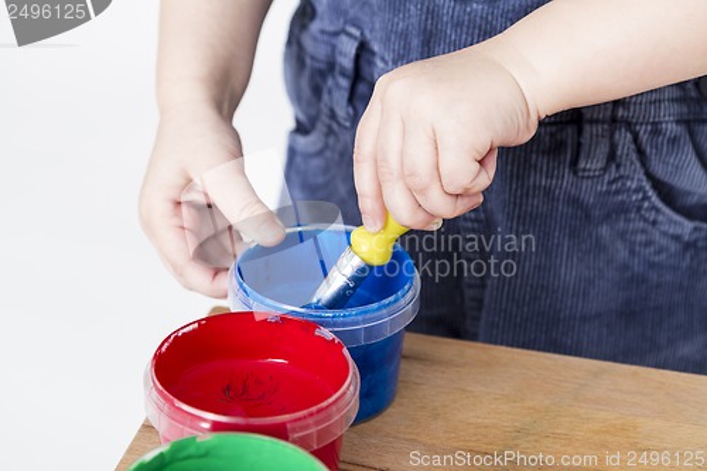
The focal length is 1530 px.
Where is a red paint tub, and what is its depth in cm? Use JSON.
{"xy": [255, 381], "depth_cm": 52.0}
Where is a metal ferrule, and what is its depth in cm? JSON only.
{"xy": [341, 282], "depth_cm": 55.8}
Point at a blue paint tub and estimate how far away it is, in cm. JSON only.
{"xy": [347, 323], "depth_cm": 53.9}
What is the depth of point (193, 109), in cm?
62.4
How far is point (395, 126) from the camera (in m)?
0.542
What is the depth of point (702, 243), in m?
0.675
